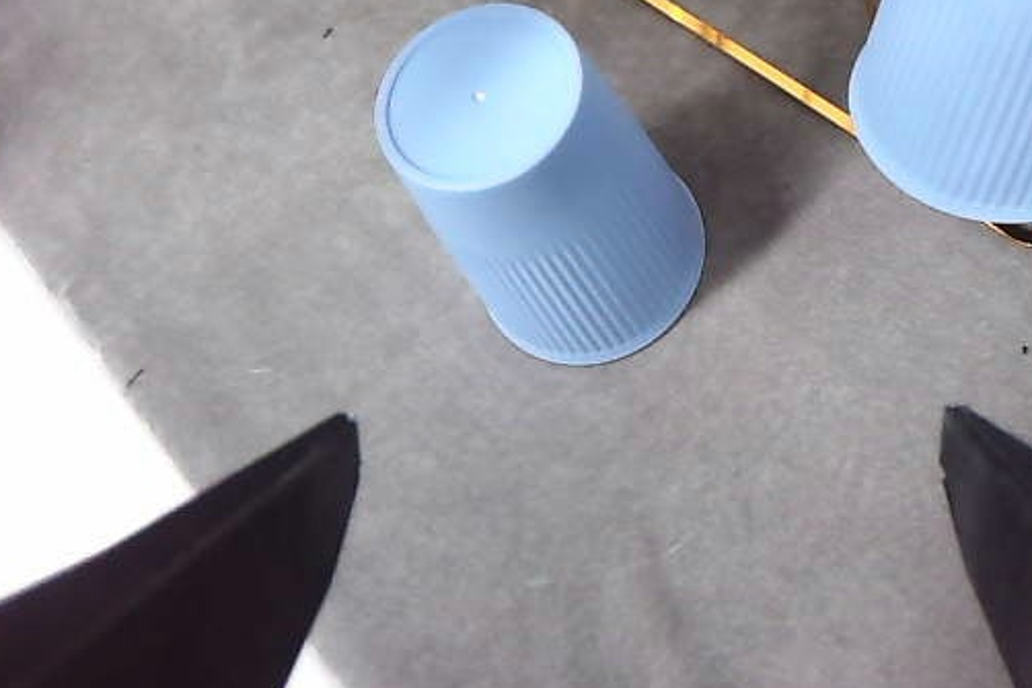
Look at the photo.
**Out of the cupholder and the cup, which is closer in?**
The cup is closest.

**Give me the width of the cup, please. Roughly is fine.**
About 0.06m.

